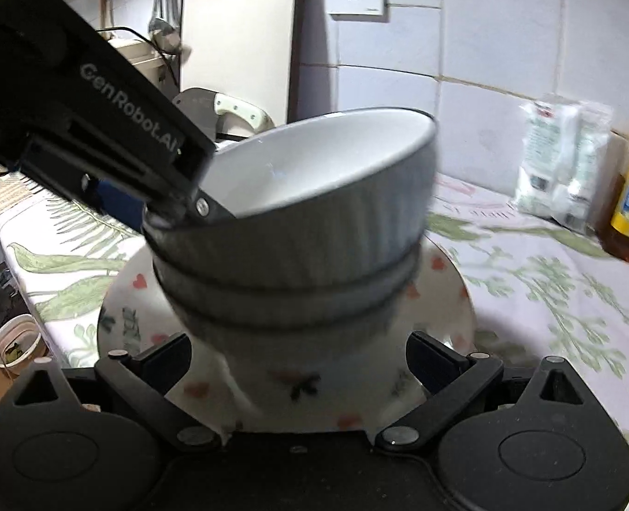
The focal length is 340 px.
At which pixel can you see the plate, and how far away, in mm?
(446, 303), 178 mm

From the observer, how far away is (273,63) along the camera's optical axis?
45.1cm

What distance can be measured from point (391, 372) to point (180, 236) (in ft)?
0.395

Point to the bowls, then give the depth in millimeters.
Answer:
[303,234], 87 millimeters

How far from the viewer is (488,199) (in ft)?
1.261

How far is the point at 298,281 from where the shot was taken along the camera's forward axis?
9.7 centimetres

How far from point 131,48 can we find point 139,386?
2.143 ft

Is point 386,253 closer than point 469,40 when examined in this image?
Yes

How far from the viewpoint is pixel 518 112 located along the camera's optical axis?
13.59 inches

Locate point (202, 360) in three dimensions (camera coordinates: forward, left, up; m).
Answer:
(0.167, 0.058, -0.055)

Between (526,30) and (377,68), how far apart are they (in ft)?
0.706

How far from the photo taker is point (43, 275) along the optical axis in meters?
0.256

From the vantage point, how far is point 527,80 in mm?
318

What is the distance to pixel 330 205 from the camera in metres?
0.083

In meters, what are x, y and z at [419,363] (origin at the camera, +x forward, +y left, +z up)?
(0.117, -0.038, -0.039)

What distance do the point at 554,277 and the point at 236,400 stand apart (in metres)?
0.286

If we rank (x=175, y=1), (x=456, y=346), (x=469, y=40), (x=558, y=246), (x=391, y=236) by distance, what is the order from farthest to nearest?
(x=175, y=1) > (x=469, y=40) > (x=558, y=246) > (x=456, y=346) > (x=391, y=236)

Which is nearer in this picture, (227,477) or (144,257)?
(227,477)

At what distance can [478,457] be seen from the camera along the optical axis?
47mm
